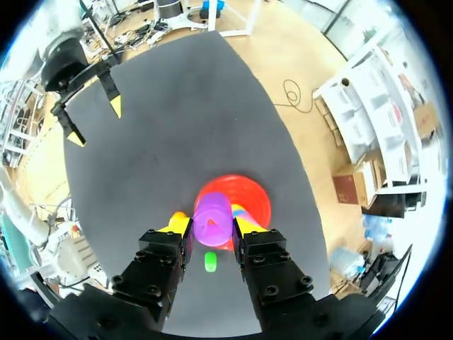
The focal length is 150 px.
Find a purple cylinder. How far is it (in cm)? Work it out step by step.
Position in the image: (213, 216)
Edges: (193, 219), (232, 219)
Size in pixels = 232 - 193 = 39 px
True size ≈ 2.9 cm
Distance = focal length * true size / size in pixels = 150 * 2.9 / 39 = 11.2 cm
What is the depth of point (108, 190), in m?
0.318
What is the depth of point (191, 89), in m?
0.354
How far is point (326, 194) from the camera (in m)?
1.108
